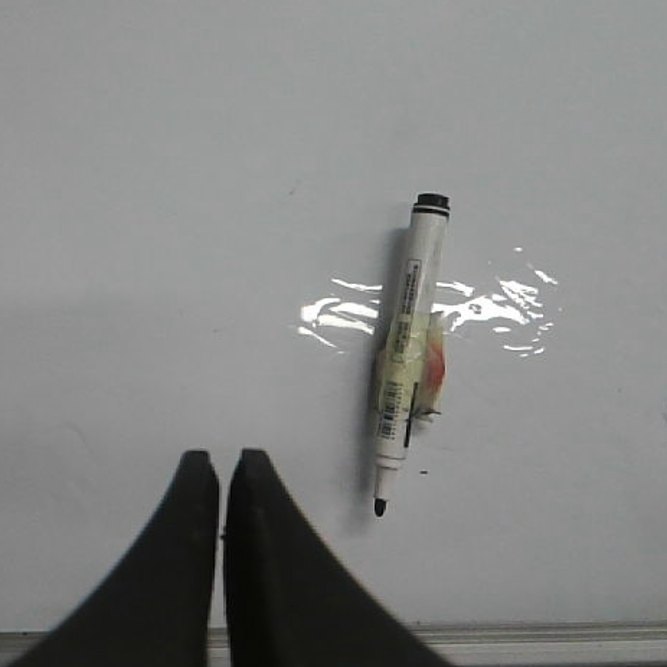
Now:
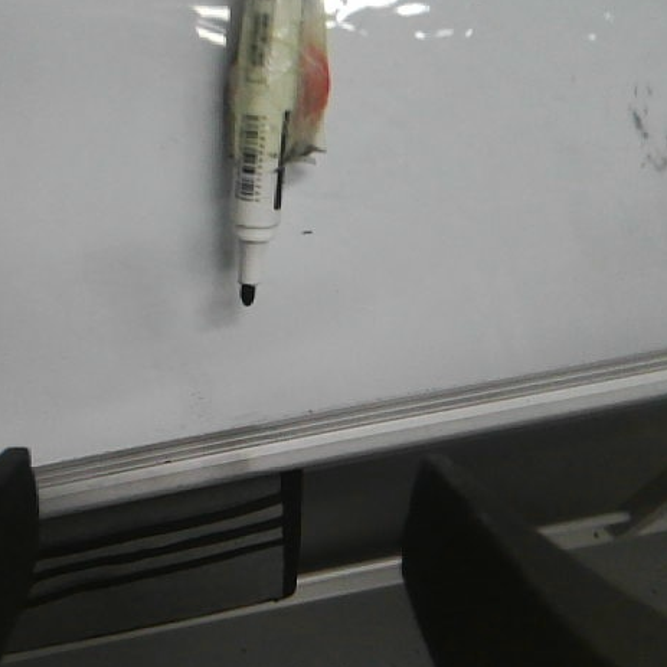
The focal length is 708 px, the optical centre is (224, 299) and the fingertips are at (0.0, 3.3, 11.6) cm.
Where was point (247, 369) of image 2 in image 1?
[372, 574]
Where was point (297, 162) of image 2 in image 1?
[419, 419]
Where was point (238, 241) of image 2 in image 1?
[376, 467]
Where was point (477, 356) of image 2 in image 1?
[555, 598]
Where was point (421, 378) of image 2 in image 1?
[509, 609]
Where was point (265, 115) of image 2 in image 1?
[402, 383]
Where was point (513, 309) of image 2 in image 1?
[582, 561]
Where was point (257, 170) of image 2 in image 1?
[394, 418]
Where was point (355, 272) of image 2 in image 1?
[458, 509]
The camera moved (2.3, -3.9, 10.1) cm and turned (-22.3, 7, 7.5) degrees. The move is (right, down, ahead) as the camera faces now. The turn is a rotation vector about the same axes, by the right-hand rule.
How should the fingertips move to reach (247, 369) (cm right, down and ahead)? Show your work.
Match in image 1: (372, 574)
Lens distortion: small
Without the rotation = (372, 574) rotated by (22.3, -7, -7.5) degrees = (291, 270)
Parallax in y = 270 - 369 = -99 px
Pixels from centre = 270 - 299 = -29 px
Depth = (focal length * move down - pixels from centre * move ahead) / parallax = (708 * (-3.9) - (-29) * 10.1) / (-99) = (-2761.2 - (-292.9)) / (-99) = -2468.3 / (-99) = 24.9 cm
Right of the camera = (x - centre x) * depth / focal length = (247 - 224) * 24.9 / 708 = 0.8 cm
Down from the camera = (y - centre y) * depth / focal length = (369 - 299) * 24.9 / 708 = 2.5 cm
Offset = (right, down, depth) - fingertips = (0.8, 2.5, 24.9) - (0.0, 3.3, 11.6) = (0.8, -0.8, 13.3) cm
Between the fingers? no
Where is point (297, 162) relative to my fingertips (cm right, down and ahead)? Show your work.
Match in image 1: (419, 419)
Lens distortion: small
Without the rotation = (419, 419) rotated by (22.3, -7, -7.5) degrees = (326, 120)
Parallax in y = 120 - 162 = -42 px
Pixels from centre = 120 - 299 = -179 px
Depth = (focal length * move down - pixels from centre * move ahead) / parallax = (708 * (-3.9) - (-179) * 10.1) / (-42) = (-2761.2 - (-1807.9)) / (-42) = -953.3 / (-42) = 22.7 cm
Right of the camera = (x - centre x) * depth / focal length = (297 - 224) * 22.7 / 708 = 2.3 cm
Down from the camera = (y - centre y) * depth / focal length = (162 - 299) * 22.7 / 708 = -4.4 cm
Offset = (right, down, depth) - fingertips = (2.3, -4.4, 22.7) - (0.0, 3.3, 11.6) = (2.3, -7.7, 11.1) cm
Between the fingers? no
